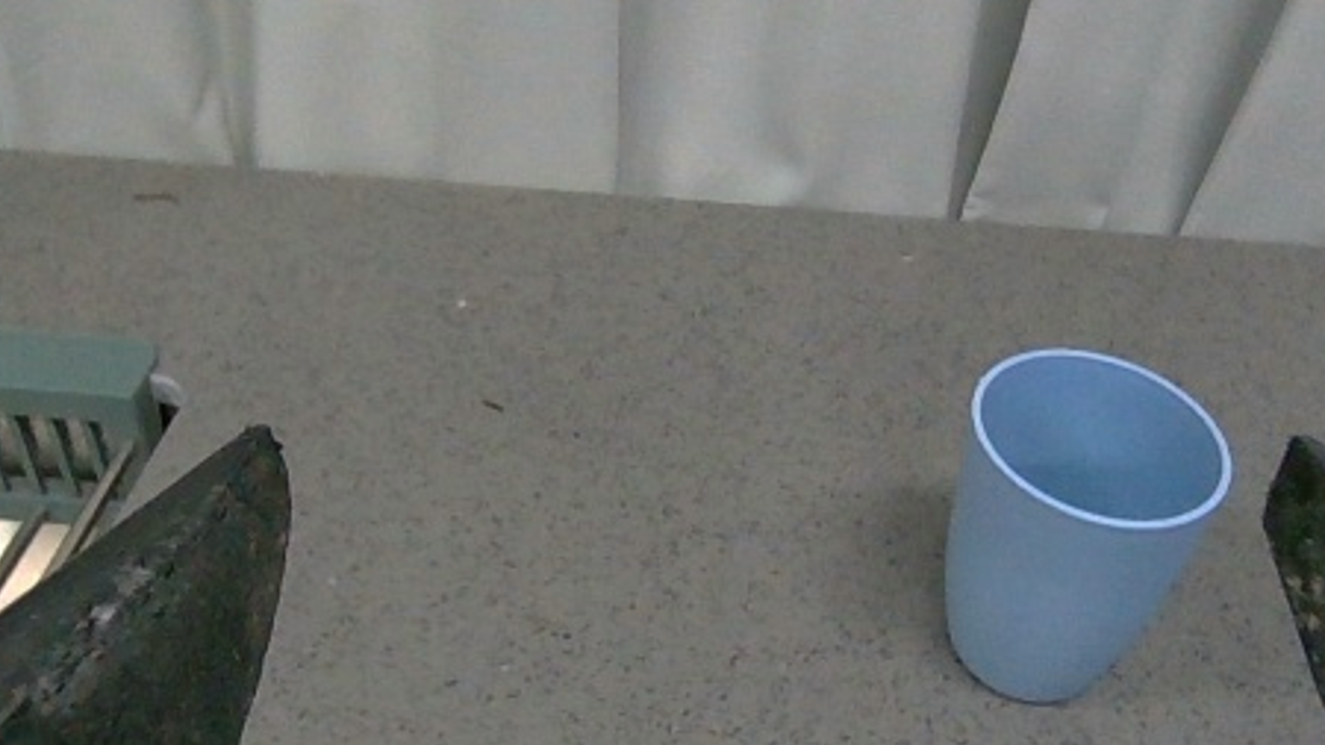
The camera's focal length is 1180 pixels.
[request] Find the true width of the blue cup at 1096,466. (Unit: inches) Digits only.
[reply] 2.8
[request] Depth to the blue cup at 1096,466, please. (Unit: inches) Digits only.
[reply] 16.3
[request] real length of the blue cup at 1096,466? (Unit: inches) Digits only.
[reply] 4.6
